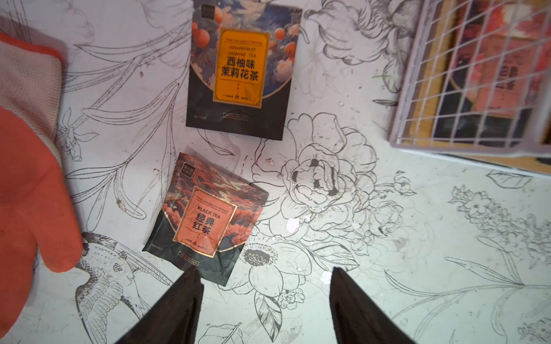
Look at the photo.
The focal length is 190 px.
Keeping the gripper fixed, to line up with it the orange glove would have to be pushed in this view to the right.
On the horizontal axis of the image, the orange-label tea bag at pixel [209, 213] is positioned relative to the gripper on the left.
